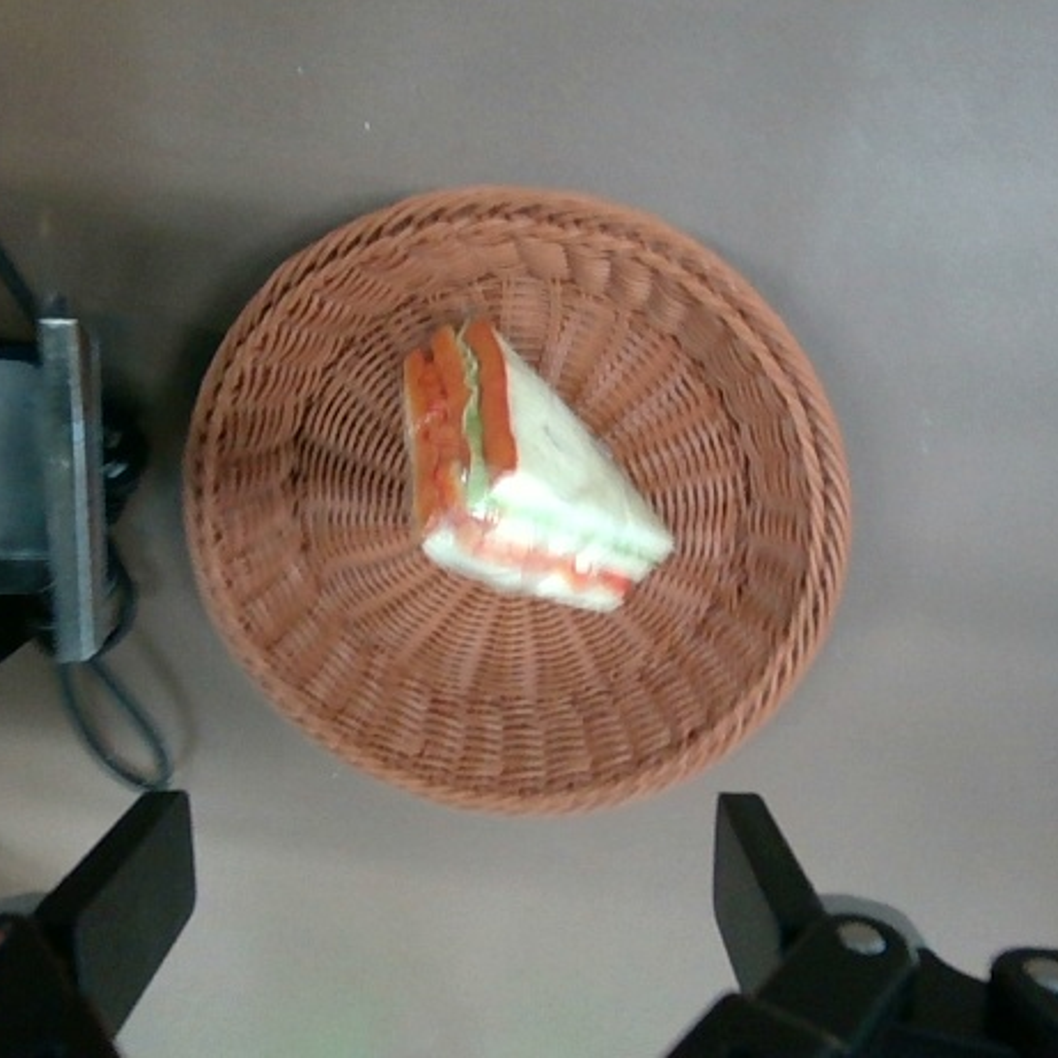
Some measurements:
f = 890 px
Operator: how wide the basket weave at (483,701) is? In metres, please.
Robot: 0.287 m
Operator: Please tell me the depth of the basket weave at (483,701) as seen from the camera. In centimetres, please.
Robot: 47.1 cm
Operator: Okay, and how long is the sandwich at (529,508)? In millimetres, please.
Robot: 141 mm
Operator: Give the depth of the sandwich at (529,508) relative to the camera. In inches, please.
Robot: 12.3 in
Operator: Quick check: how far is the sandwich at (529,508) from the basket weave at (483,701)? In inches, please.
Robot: 7.5 in
